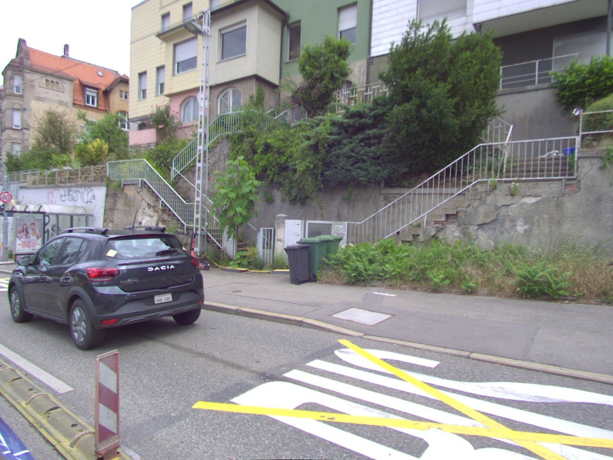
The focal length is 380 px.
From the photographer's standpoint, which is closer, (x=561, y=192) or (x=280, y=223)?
(x=561, y=192)

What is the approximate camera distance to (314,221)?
13.4 metres

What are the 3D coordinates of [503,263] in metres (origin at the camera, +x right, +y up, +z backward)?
(4.03, -0.68, -7.99)

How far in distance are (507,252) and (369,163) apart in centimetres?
446

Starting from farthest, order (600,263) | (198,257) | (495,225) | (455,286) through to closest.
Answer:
(495,225), (455,286), (600,263), (198,257)

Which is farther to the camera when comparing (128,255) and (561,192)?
(561,192)

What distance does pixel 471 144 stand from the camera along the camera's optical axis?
1046cm

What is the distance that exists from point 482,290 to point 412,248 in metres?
1.93

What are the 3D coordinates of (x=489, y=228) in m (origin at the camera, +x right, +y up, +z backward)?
(4.23, 0.03, -8.99)

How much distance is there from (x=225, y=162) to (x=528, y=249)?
37.4ft

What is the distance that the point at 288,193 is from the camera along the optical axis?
13844 mm

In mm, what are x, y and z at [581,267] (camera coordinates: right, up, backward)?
(4784, -636, -6845)

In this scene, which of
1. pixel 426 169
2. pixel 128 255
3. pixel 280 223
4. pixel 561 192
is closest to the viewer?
pixel 128 255

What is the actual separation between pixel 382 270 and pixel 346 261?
886 millimetres

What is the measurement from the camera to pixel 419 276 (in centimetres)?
819

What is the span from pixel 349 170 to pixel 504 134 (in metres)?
4.62

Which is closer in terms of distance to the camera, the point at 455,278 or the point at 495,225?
the point at 455,278

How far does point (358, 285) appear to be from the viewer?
8776 millimetres

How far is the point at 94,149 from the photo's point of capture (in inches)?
799

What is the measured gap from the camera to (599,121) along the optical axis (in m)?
9.73

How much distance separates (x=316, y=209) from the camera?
43.9ft

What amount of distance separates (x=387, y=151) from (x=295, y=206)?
4.21 meters

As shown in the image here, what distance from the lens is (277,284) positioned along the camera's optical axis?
933 centimetres
